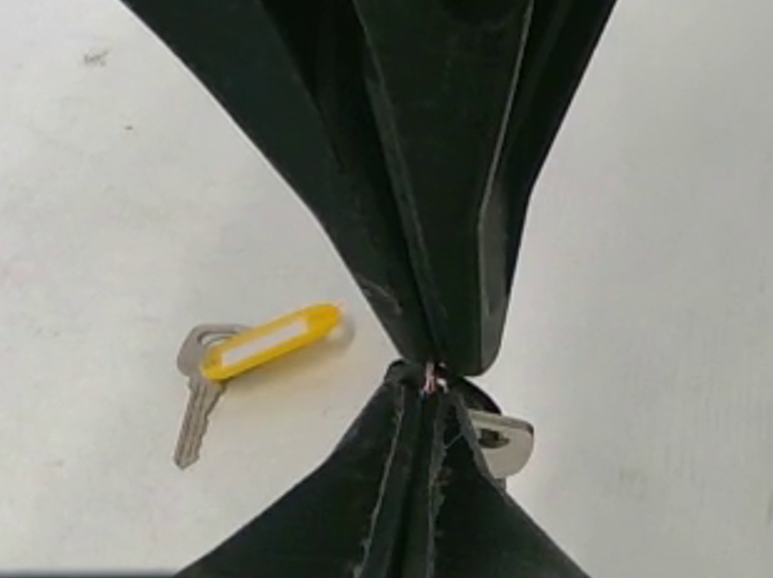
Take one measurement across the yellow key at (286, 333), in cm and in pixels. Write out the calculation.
Actual size ≈ 4.9 cm
Edge pixels: (201, 370), (340, 311)
Size in the image = √((340 − 201)² + (370 − 311)²) = 151 px
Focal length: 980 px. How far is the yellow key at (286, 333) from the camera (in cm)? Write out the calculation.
Depth = focal length × actual size ÷ size in the image = 980 × 4.9 ÷ 151 = 31.8 cm
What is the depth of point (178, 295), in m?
0.350
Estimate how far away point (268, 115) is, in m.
0.111
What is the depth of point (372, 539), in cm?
8.8
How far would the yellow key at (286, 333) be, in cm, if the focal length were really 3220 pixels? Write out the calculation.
Depth = focal length × actual size ÷ size in the image = 3220 × 4.9 ÷ 151 = 104.5 cm
